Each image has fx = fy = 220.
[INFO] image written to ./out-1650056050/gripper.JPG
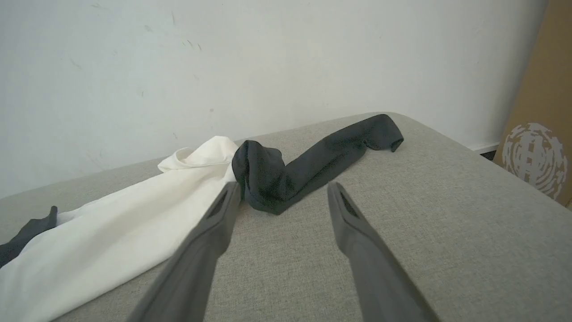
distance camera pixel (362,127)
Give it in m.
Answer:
0.335
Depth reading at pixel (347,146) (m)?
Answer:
0.325
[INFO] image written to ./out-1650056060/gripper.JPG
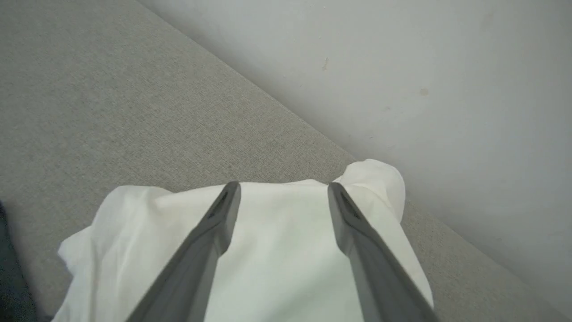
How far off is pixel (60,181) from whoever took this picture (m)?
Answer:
0.164
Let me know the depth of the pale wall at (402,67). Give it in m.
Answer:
0.229
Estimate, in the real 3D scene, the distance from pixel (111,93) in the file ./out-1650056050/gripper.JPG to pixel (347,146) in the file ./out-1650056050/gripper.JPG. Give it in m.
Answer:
0.581
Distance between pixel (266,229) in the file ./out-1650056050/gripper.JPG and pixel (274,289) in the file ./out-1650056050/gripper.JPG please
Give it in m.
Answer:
0.063
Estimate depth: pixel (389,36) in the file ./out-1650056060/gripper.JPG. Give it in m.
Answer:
0.215
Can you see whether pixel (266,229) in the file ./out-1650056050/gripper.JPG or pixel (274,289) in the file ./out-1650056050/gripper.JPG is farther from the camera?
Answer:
pixel (266,229) in the file ./out-1650056050/gripper.JPG
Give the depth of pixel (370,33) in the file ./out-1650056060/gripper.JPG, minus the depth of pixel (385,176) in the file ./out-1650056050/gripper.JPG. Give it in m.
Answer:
-0.058
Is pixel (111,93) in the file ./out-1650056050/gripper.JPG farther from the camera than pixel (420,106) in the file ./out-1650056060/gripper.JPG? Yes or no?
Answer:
yes
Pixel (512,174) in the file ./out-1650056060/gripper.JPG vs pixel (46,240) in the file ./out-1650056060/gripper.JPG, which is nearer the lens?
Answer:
pixel (46,240) in the file ./out-1650056060/gripper.JPG
